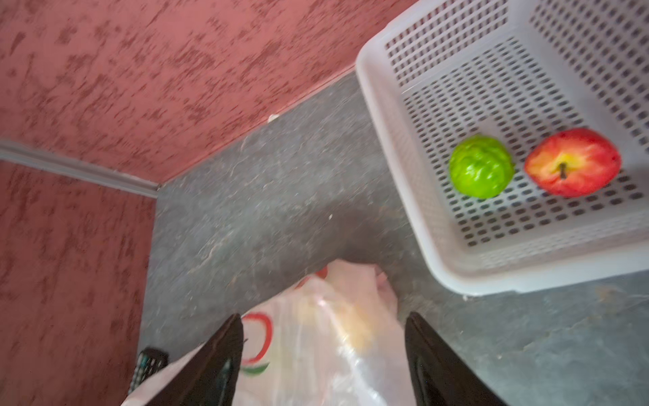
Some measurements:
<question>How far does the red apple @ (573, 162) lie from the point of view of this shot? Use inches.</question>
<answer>About 9.1 inches from the camera.</answer>
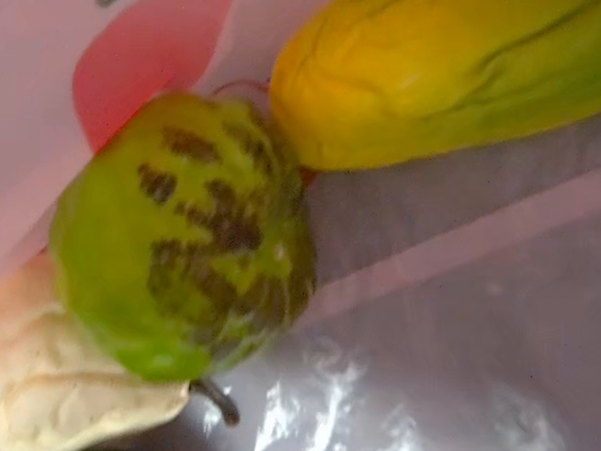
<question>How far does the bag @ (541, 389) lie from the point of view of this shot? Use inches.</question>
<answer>About 5.8 inches from the camera.</answer>
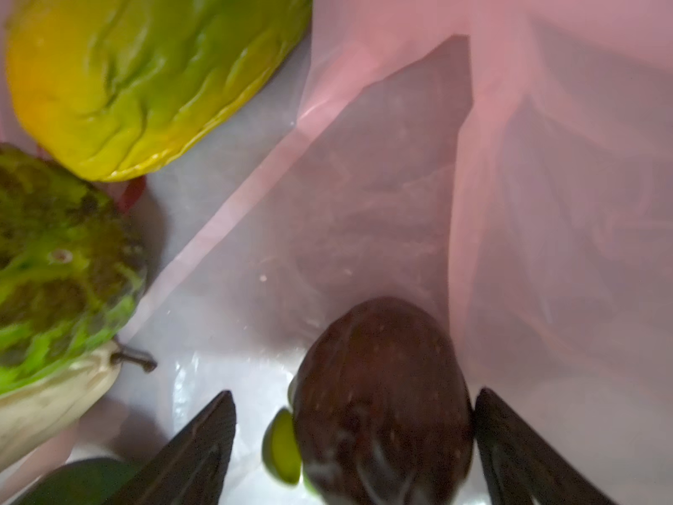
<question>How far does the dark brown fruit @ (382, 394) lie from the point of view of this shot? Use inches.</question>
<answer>About 2.9 inches from the camera.</answer>
